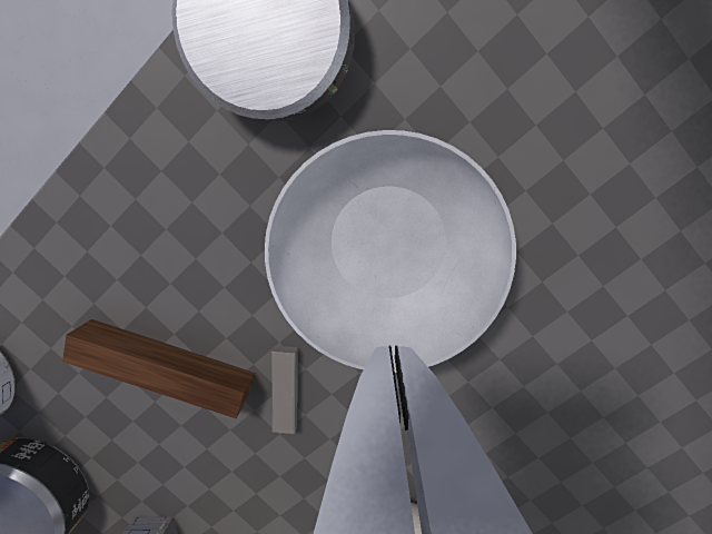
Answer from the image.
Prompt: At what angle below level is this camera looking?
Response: Approximately 73°.

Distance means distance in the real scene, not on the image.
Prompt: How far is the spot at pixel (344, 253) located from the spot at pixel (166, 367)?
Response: Approximately 5.1 in.

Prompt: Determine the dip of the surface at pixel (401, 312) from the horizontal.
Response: Approximately 40°.

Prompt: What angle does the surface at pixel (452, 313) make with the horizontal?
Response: Approximately 49°.

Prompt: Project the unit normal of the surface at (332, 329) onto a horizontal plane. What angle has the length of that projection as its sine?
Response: Approximately 55°.

